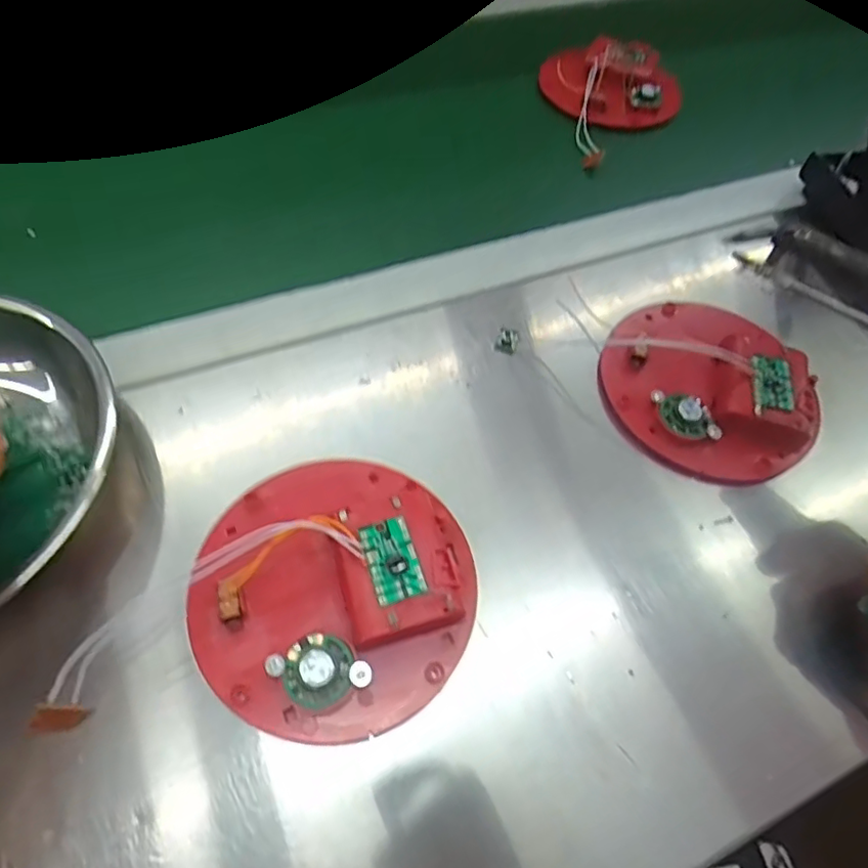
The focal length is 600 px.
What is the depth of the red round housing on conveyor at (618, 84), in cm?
52.5
